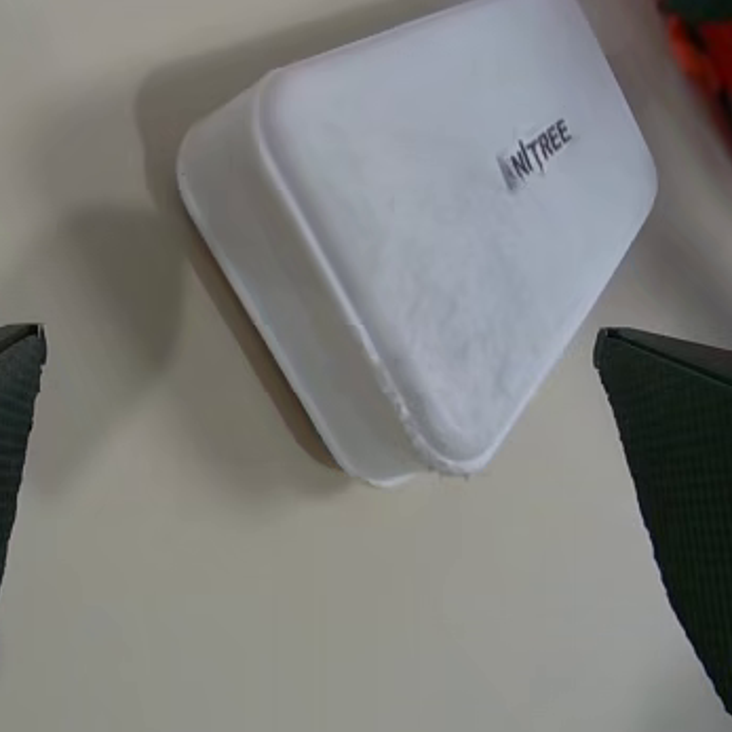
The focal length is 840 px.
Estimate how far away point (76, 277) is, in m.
0.14
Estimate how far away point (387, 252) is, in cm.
14.5
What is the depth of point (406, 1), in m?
0.23
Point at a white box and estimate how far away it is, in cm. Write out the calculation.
Location: (420, 201)
Edges: (352, 45), (528, 397)
Size in the image = √((528 - 352)² + (397 - 45)²) = 394 px
Real size ≈ 7.5 cm
Distance from the camera = focal length · real size / size in the image = 840 · 7.5 / 394 = 16.0 cm
